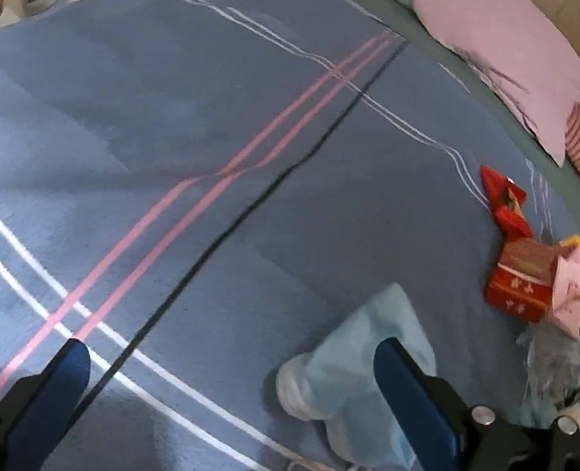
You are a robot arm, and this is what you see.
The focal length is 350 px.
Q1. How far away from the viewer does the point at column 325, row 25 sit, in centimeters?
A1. 38.0

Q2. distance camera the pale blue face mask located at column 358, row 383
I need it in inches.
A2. 5.1

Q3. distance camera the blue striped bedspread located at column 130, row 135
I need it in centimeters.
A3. 18.8

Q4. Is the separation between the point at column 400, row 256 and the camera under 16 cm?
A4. nope

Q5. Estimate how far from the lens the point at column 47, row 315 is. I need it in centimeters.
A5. 12.3

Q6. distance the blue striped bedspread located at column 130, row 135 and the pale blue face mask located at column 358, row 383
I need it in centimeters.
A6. 18.1

